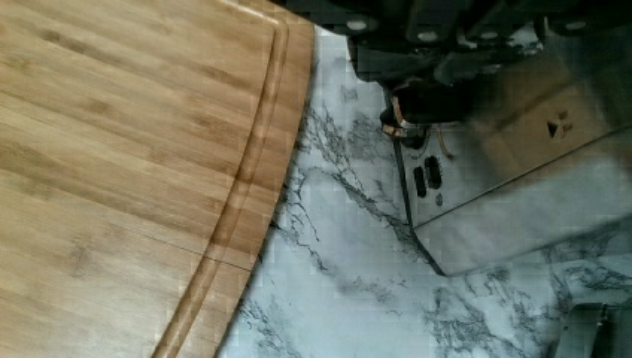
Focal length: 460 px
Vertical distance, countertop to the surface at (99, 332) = 1.7 cm
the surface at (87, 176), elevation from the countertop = 1.7 cm
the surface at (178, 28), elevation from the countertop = 1.8 cm
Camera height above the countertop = 26.0 cm
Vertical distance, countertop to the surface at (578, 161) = 14.6 cm
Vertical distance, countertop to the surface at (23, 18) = 1.8 cm
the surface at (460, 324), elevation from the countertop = 0.0 cm
